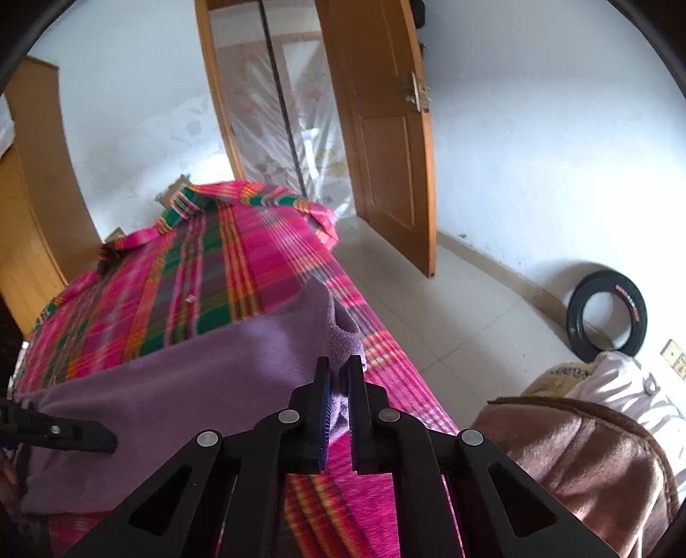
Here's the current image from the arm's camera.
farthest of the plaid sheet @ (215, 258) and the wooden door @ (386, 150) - The wooden door.
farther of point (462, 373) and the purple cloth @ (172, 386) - Point (462, 373).
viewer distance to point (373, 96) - 1074 mm.
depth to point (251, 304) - 234 mm.
